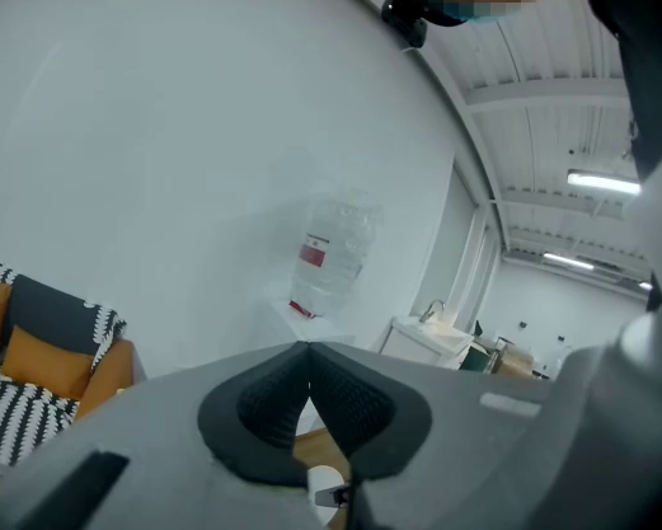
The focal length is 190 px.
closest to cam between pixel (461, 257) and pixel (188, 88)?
pixel (188, 88)

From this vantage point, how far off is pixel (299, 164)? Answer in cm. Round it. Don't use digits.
seventy-four centimetres

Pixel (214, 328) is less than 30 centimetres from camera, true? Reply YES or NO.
NO

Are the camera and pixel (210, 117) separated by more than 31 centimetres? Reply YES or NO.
YES

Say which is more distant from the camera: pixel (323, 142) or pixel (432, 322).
pixel (432, 322)

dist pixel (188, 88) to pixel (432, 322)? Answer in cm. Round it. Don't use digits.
two hundred fifty-nine centimetres

